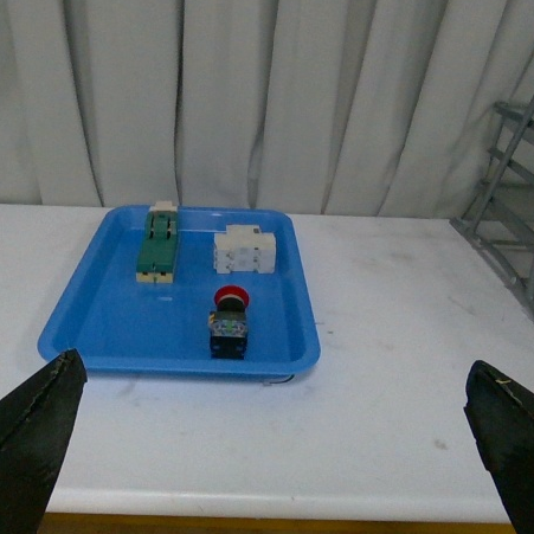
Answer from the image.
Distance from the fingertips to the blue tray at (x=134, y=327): 0.42 m.
